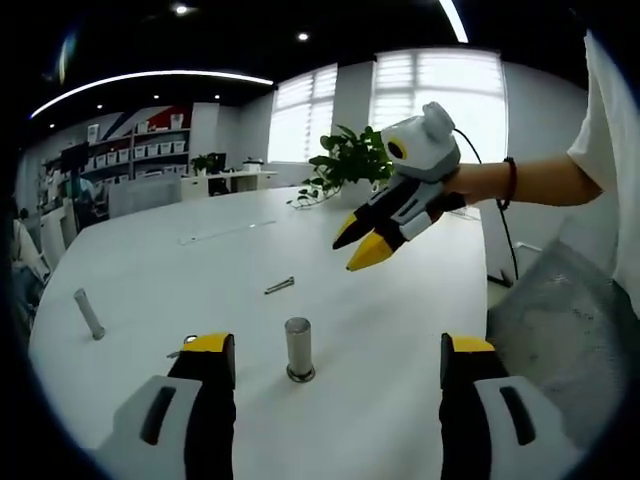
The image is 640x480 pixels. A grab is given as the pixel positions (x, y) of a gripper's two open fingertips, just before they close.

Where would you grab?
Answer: [[262, 361], [334, 343]]

